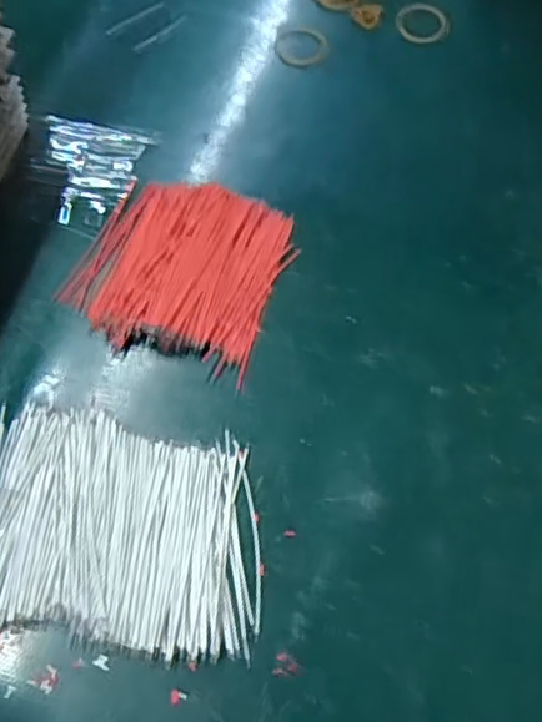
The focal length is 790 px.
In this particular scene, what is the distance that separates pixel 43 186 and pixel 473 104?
0.792 feet

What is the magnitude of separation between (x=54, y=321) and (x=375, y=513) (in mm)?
174

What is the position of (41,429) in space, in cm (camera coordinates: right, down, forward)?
(-10.1, 3.0, 34.1)

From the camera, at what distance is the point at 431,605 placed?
0.323 metres

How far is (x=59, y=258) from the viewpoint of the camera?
0.385m

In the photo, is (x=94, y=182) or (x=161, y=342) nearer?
(x=161, y=342)

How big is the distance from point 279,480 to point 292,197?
152 mm

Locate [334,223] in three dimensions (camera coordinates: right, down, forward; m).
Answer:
(0.032, -0.071, 0.403)

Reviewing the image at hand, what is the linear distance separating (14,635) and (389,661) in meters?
0.147

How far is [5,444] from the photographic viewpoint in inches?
13.39

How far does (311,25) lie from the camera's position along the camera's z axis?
0.463m

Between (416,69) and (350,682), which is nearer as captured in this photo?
(350,682)

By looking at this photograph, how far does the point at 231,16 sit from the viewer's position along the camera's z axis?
1.525 ft

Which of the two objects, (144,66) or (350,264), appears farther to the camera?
(144,66)

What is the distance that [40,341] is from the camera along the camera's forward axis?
14.46 inches

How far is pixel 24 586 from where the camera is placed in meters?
0.311

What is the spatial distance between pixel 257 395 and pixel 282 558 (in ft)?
0.241

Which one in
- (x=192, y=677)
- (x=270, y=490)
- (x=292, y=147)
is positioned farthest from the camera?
(x=292, y=147)

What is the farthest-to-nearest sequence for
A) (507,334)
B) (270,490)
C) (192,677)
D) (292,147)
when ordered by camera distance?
(292,147), (507,334), (270,490), (192,677)

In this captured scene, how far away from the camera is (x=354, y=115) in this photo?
0.437m

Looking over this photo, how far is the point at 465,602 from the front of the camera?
12.74 inches

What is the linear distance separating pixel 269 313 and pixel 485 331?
0.103 m

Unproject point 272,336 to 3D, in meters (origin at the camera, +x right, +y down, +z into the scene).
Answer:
(0.001, -0.012, 0.372)
